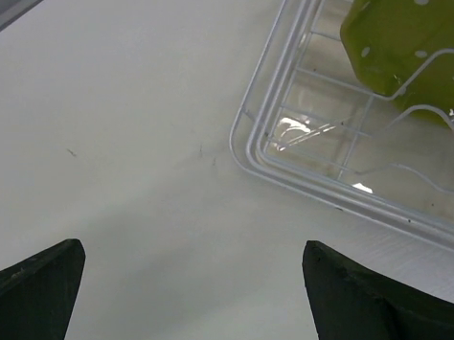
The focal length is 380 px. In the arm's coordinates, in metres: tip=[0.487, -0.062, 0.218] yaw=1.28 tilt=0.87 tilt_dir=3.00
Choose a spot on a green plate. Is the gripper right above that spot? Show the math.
Green plate: at (408, 14)
Going straight down, the gripper lands at: (240, 217)
Offset right in the image ≈ 0.107 m
Offset up in the image ≈ 0.121 m
Image right, in the arm's axes = (cos(yaw), sin(yaw)) = (cos(1.28), sin(1.28)) = (0.287, 0.958)
Image up, in the arm's axes = (-sin(yaw), cos(yaw)) = (-0.958, 0.287)
Move = offset right · image right + offset up · image up = 0.107 · (0.287, 0.958) + 0.121 · (-0.958, 0.287) = (-0.085, 0.137) m
Goal = tip + move = (0.487, -0.062) + (-0.085, 0.137) = (0.402, 0.075) m
Length of the move = √((-0.085)² + 0.137²) = 0.161 m
Lined up (within 0.02 m)? 0.161 ≥ 0.02, so no
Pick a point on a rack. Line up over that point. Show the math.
Rack: at (329, 139)
Going straight down, the gripper lands at: (240, 217)
Offset right in the image ≈ 0.081 m
Offset up in the image ≈ 0.069 m
Image right, in the arm's axes = (cos(yaw), sin(yaw)) = (cos(1.28), sin(1.28)) = (0.287, 0.958)
Image up, in the arm's axes = (-sin(yaw), cos(yaw)) = (-0.958, 0.287)
Move = offset right · image right + offset up · image up = 0.081 · (0.287, 0.958) + 0.069 · (-0.958, 0.287) = (-0.043, 0.097) m
Goal = tip + move = (0.487, -0.062) + (-0.043, 0.097) = (0.444, 0.035) m
Length of the move = √((-0.043)² + 0.097²) = 0.106 m
Lined up before the move (within 0.02 m)? 0.106 ≥ 0.02, so no
